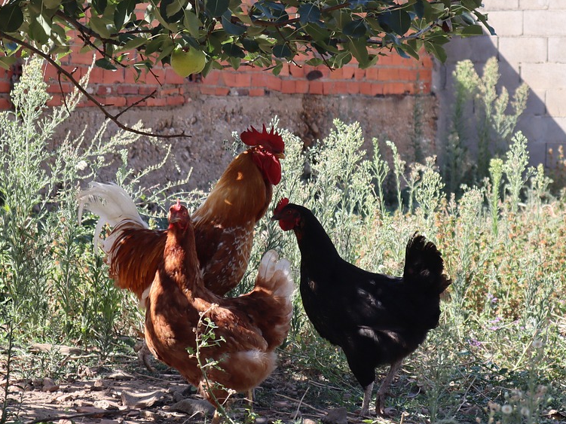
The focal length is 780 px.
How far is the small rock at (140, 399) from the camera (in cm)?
310.5
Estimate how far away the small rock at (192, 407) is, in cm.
306.1
